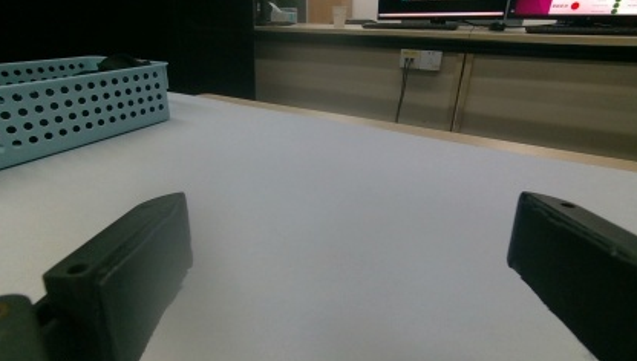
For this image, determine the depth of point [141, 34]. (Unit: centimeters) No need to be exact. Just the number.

107

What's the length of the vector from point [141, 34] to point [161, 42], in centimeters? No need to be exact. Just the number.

7

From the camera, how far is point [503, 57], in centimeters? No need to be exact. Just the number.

130

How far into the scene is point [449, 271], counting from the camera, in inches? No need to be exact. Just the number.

9

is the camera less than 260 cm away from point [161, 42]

Yep

